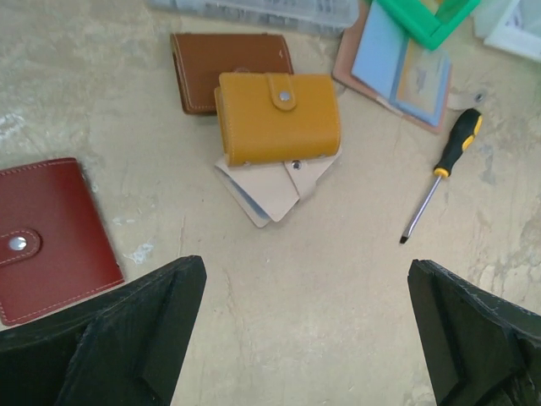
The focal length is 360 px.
Only counting the approach direction, the screwdriver near (x=467, y=124) is forward of the fingertip plane by 290 millimetres.
The horizontal offset in the image from the tool tip to the card holder near (x=278, y=114) is 32 millimetres to the left.
The lateral move that lines the hand up with the screwdriver near (x=467, y=124) is 184 millimetres to the right.
The image puts the card holder near (x=278, y=114) at a depth of 312 millimetres.
